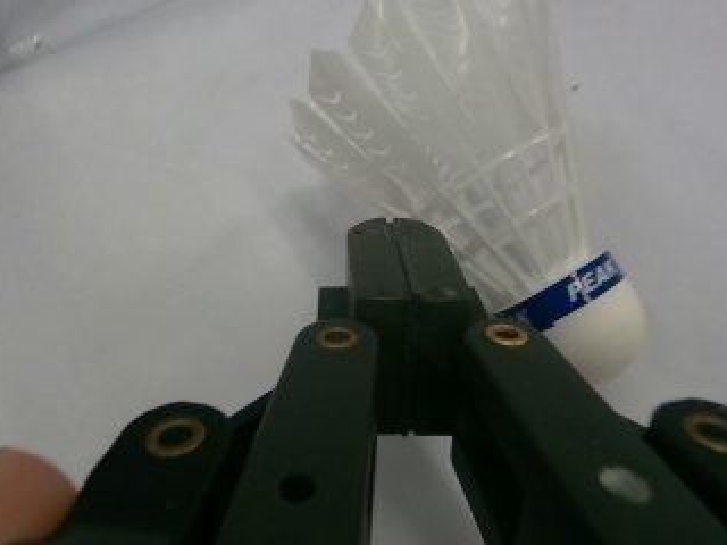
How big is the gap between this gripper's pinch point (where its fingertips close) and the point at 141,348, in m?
0.062

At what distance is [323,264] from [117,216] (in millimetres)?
61

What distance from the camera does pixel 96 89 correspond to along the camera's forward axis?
6.28 inches

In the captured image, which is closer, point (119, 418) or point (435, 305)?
point (435, 305)

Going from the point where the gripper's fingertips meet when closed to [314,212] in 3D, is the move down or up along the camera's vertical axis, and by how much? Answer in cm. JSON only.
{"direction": "up", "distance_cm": 2.3}

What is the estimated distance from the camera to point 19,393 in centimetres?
11.4

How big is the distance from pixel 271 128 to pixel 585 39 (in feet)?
0.341

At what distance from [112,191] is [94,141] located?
0.071 feet

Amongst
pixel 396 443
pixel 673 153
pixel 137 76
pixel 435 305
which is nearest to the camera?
pixel 435 305

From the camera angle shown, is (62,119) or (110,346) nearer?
(110,346)

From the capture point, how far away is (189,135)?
14.8 centimetres

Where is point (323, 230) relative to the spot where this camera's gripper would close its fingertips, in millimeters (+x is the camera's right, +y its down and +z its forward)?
(-18, -18, 18)

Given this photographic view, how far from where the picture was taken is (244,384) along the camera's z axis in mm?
113

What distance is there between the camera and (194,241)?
0.430 feet

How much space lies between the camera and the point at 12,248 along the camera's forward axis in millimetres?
133

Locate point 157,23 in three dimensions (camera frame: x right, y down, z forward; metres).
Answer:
(-0.073, -0.088, 0.173)

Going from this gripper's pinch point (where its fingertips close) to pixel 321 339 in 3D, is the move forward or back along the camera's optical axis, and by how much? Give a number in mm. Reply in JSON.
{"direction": "back", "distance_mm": 38}

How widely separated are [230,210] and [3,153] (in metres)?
0.078

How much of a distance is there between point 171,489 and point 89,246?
0.102 m

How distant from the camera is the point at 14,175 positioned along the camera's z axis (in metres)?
0.145

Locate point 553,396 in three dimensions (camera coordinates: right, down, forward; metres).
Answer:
(0.024, 0.015, 0.062)

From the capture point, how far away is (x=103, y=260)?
13.0cm

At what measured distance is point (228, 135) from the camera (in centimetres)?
14.7

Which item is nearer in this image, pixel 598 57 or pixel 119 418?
pixel 119 418

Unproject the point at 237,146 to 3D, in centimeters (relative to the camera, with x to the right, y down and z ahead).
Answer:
(-3.7, -3.7, 14.5)

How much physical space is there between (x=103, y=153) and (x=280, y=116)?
54mm

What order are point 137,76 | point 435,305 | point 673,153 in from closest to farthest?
point 435,305
point 673,153
point 137,76
